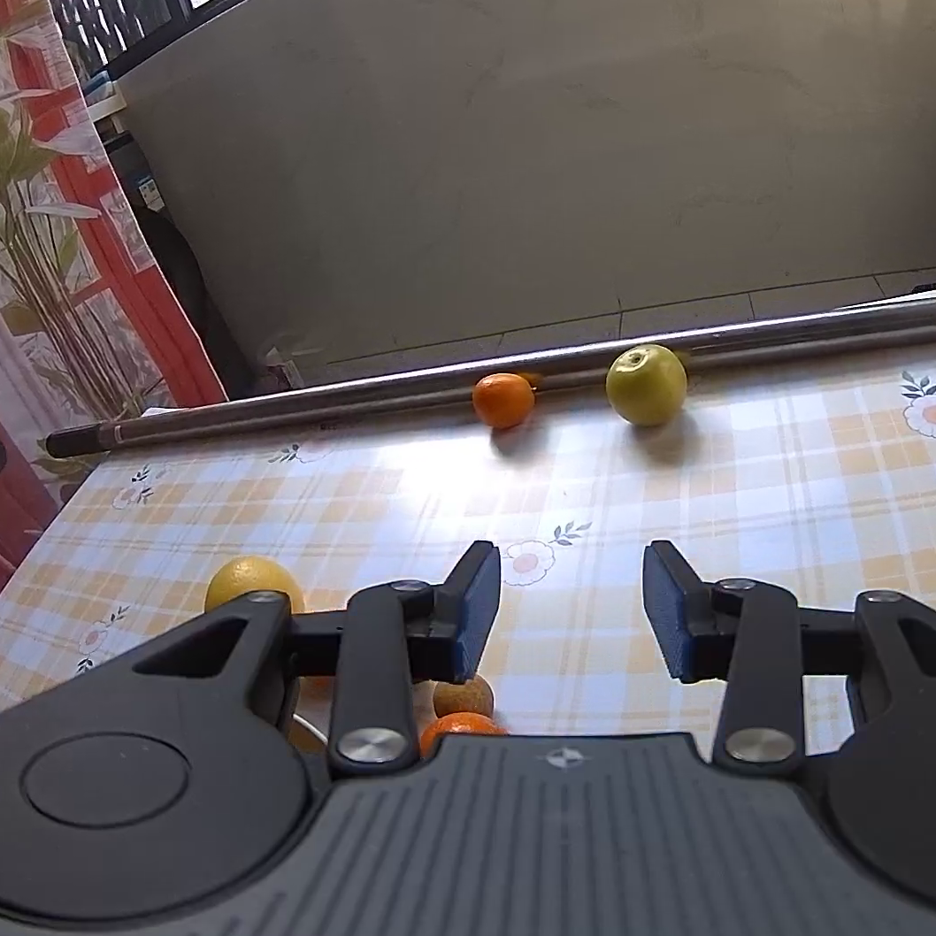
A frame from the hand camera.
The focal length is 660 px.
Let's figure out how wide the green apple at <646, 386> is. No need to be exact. 5 cm
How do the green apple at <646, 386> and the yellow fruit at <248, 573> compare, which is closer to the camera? the yellow fruit
